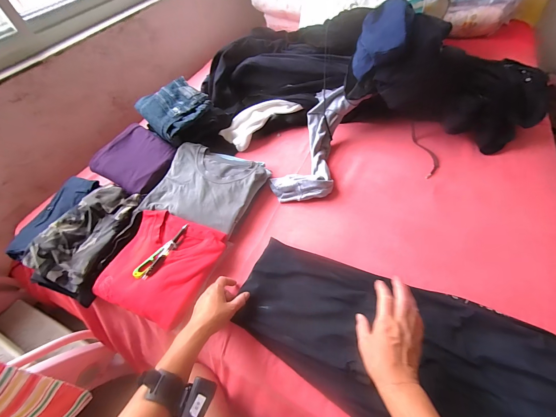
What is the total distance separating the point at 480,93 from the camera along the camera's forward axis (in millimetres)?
713

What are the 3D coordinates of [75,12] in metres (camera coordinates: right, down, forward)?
(-0.755, -0.730, 0.970)

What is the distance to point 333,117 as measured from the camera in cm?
77.3

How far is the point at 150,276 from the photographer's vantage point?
53.9 cm

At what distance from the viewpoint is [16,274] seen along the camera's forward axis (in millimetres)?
840

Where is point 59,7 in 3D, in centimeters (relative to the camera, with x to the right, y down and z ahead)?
(-75.0, -68.8, 89.3)

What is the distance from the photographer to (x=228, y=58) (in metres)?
0.898

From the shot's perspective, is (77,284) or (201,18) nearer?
(77,284)

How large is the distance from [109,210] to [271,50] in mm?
705

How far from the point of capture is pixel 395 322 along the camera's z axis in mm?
392

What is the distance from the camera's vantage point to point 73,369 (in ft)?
2.222

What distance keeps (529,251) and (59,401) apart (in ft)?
3.483

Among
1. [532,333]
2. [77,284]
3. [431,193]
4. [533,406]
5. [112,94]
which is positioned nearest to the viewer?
[533,406]

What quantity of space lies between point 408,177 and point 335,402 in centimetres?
55.0

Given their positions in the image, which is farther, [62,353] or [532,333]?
[62,353]

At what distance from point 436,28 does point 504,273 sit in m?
0.569

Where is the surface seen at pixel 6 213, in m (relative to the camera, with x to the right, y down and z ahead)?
(-0.881, 0.017, 0.844)

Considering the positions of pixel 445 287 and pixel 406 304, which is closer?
pixel 406 304

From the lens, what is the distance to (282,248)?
58.1 cm

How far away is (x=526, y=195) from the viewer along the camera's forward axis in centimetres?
65.8

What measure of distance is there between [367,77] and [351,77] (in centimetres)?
4.5

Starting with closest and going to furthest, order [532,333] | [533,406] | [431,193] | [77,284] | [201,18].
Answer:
1. [533,406]
2. [532,333]
3. [77,284]
4. [431,193]
5. [201,18]

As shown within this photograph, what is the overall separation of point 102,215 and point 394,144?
0.830 meters
